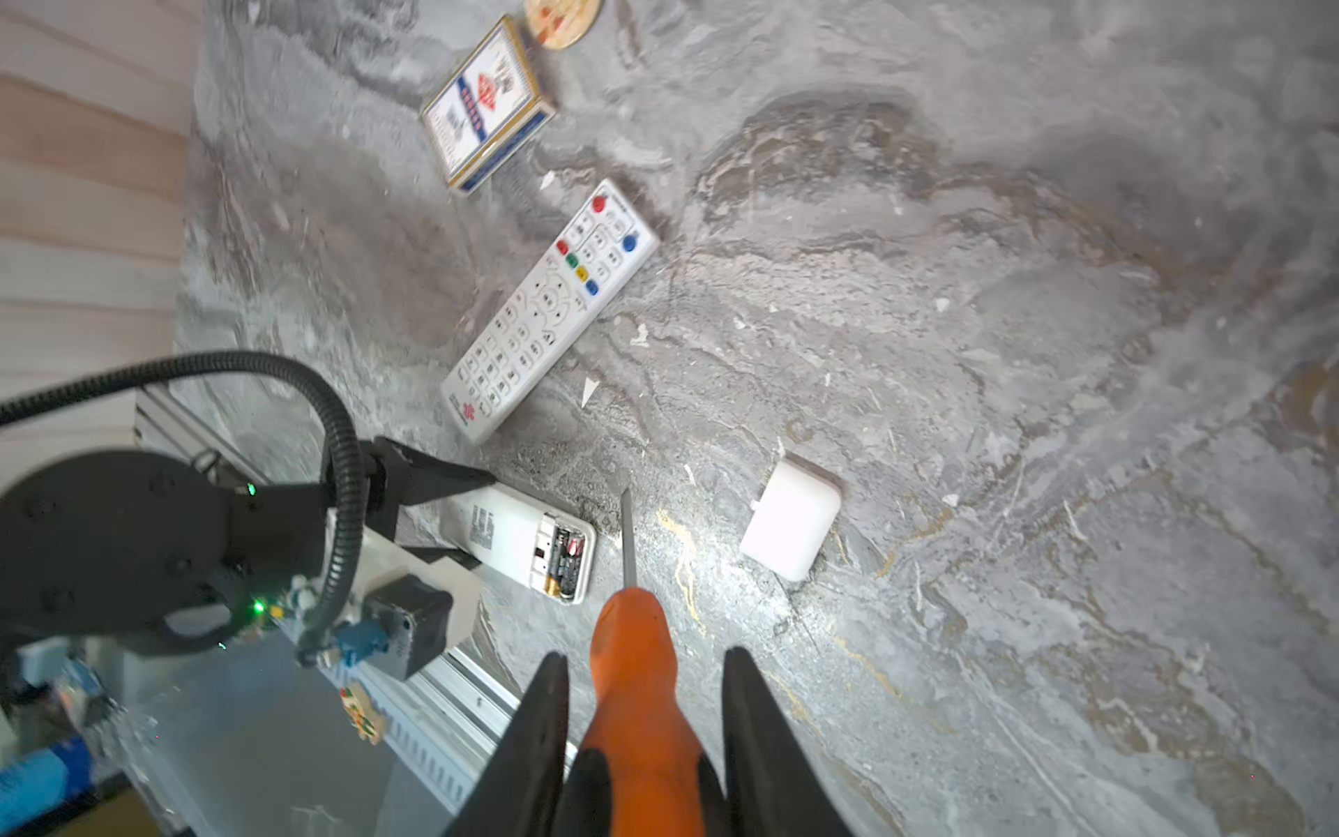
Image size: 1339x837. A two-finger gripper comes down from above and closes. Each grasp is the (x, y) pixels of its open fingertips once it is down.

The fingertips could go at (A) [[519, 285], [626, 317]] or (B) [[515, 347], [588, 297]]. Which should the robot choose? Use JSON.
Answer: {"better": "A", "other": "too_narrow"}

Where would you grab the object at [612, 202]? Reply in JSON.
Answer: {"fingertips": [[533, 246], [600, 364]]}

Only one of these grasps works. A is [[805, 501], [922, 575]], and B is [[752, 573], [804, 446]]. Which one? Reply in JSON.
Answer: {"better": "B", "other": "finger_hits_object"}

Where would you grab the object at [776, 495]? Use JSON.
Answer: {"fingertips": [[738, 488], [845, 550]]}

